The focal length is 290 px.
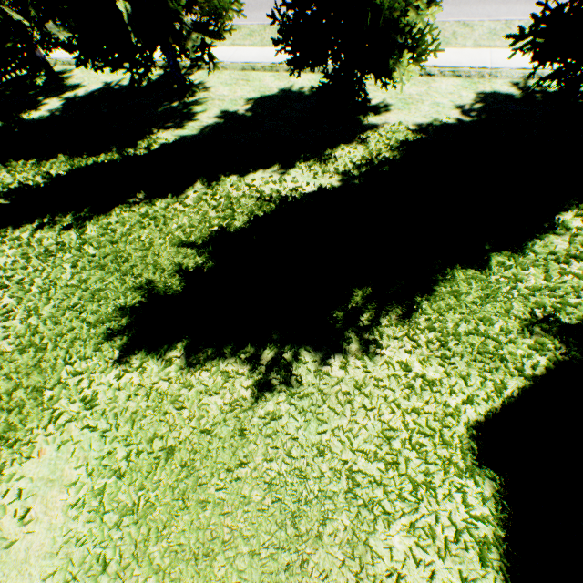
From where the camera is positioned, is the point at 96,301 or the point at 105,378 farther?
the point at 96,301

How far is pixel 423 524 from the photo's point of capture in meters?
2.51

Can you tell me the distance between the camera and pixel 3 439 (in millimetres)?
3160

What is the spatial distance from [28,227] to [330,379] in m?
6.15

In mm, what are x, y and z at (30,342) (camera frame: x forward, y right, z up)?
(3859, -3455, -681)

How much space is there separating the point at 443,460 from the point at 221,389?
2.37 m

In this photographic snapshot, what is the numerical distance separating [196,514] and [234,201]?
469cm

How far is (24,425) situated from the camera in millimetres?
3227

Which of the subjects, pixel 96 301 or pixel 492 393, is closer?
pixel 492 393

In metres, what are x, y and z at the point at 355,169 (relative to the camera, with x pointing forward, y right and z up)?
(6.22, 1.37, 2.59)

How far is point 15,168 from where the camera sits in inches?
269

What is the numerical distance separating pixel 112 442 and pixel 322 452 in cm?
223

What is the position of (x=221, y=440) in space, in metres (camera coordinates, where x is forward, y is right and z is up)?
(3.01, -0.72, -1.54)

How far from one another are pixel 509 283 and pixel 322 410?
3.05 meters

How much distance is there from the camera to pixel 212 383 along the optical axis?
134 inches

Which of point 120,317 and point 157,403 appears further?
point 120,317

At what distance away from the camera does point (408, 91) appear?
7.83 meters

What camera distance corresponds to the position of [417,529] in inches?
98.0

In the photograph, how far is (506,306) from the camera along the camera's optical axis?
12.0ft

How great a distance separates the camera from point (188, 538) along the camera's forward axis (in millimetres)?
2557

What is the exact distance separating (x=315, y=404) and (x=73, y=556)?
2528 mm

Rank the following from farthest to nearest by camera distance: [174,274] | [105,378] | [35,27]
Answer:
[35,27]
[174,274]
[105,378]

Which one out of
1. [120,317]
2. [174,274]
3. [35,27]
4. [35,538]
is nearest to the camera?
[35,538]
